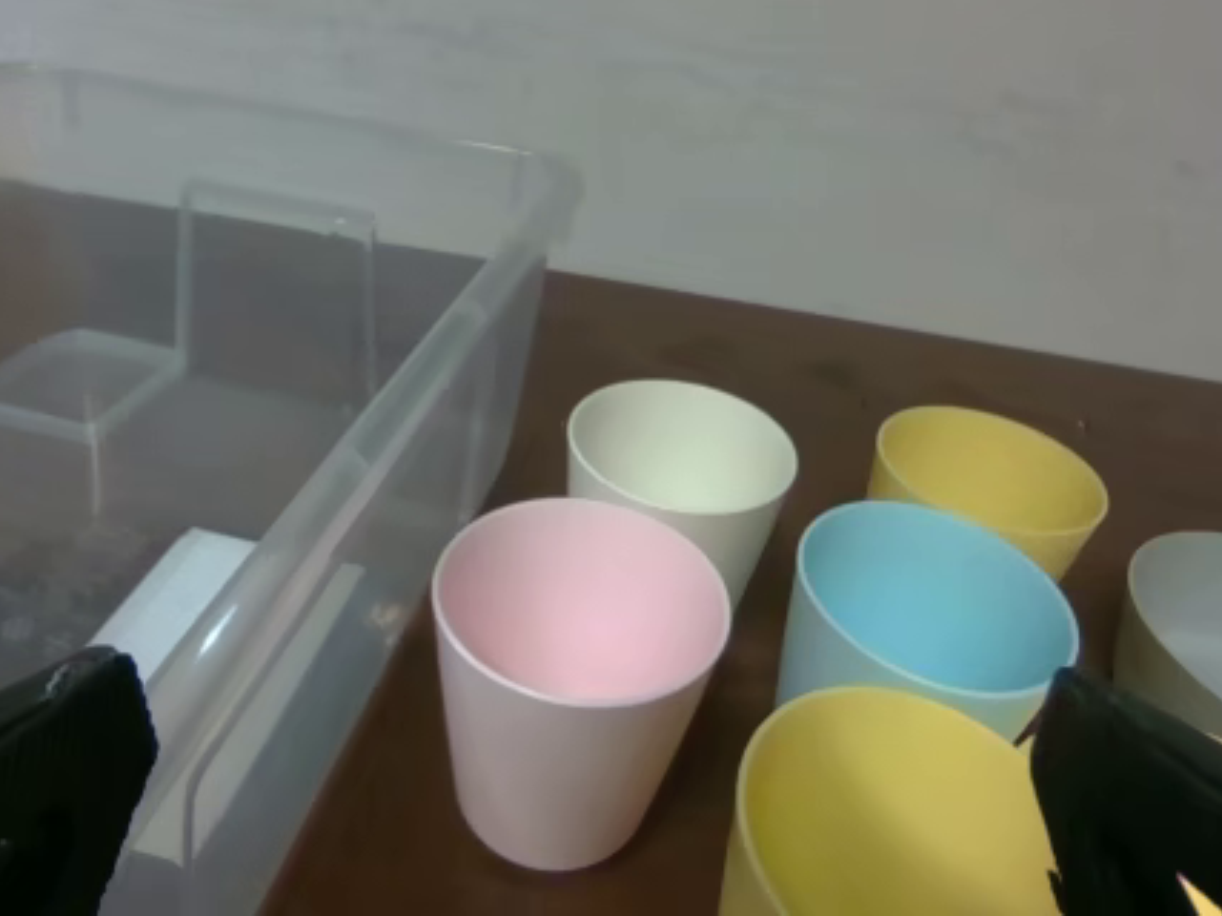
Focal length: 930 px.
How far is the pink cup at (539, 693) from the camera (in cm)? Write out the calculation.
True size ≈ 10.0 cm
Edges: (475, 834), (624, 509)
Size in pixels = √((624 − 475)² + (834 − 509)²) = 358 px
Depth = focal length × true size / size in pixels = 930 × 10.0 / 358 = 26.0 cm
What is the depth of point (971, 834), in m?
0.22
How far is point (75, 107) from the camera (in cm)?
40.9
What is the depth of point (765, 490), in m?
0.32
